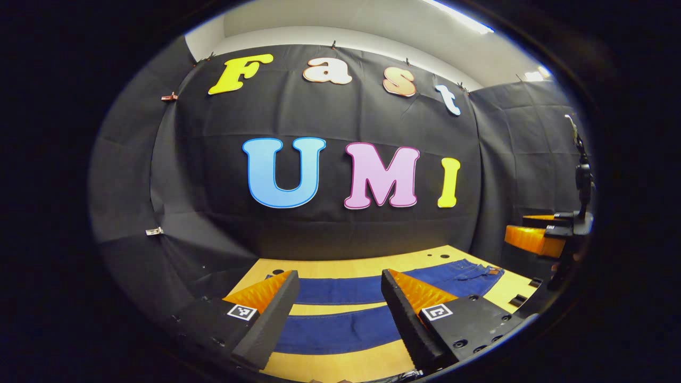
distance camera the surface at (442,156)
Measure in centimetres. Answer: 79.0 cm.
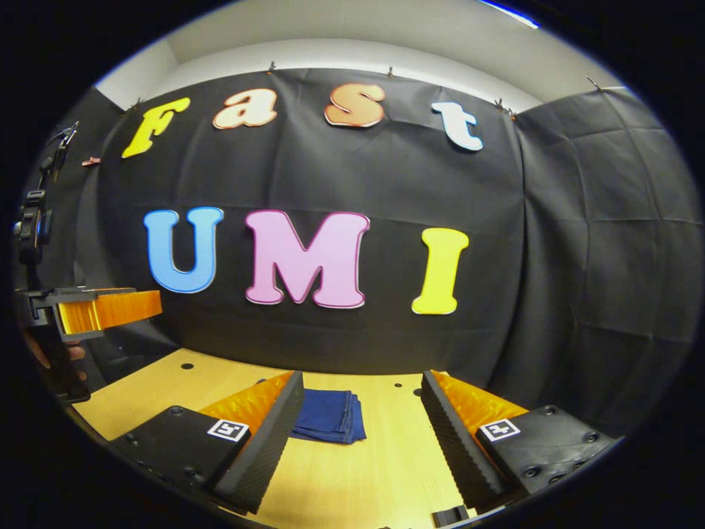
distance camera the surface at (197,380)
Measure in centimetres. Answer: 57.4 cm.
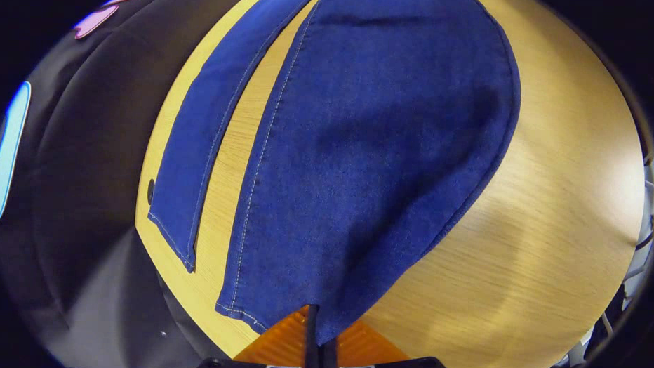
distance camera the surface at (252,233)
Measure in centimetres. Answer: 17.3 cm.
